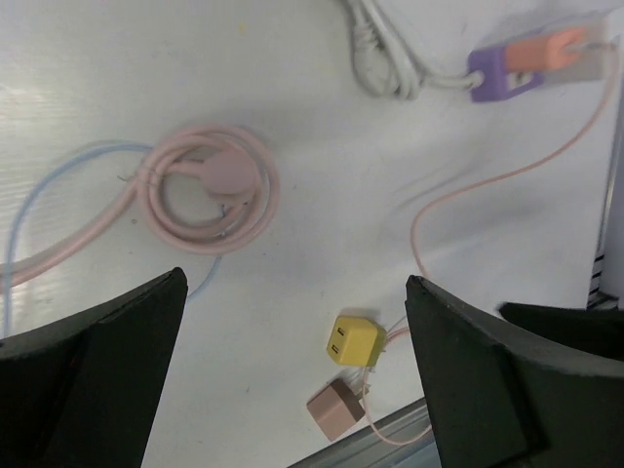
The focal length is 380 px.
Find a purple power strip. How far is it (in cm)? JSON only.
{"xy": [499, 74], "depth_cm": 34.6}
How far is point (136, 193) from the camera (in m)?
0.260
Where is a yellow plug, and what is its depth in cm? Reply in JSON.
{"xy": [353, 341], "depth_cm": 35.3}
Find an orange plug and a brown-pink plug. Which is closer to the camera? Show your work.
Orange plug: at (546, 49), depth ≈ 31.3 cm
Brown-pink plug: at (336, 408), depth ≈ 36.3 cm
Compare the depths: 31.3 < 36.3
Closer: orange plug
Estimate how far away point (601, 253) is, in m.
0.613
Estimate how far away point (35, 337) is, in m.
0.083
